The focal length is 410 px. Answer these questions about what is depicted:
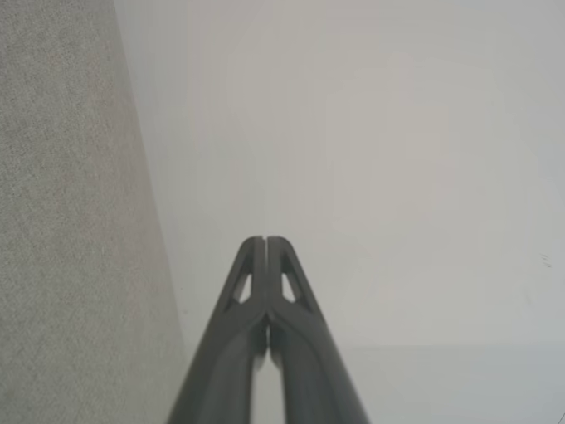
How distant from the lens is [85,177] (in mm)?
264

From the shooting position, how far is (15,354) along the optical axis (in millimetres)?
199

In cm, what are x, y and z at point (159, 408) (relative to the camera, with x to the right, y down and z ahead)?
(-12.9, 20.5, 43.4)

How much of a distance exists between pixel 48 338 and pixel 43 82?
14.4cm

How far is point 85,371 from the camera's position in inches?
10.58

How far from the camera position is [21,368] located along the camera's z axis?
8.05 inches

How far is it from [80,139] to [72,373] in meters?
0.148

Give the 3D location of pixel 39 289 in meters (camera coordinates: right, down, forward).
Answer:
(-0.131, 0.042, 0.216)

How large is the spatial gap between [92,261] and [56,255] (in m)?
0.047

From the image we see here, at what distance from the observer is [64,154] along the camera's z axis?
237 millimetres

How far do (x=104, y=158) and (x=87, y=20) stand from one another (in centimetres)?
9.9

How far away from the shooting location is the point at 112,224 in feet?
1.015

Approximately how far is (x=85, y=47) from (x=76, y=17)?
0.020 meters

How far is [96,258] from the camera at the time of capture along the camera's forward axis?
0.281m

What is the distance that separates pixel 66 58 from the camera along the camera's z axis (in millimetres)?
241

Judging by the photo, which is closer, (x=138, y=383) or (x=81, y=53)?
(x=81, y=53)

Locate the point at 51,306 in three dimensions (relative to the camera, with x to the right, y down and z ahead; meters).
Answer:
(-0.130, 0.053, 0.228)

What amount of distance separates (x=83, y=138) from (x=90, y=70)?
0.051 m

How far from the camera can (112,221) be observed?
0.310m
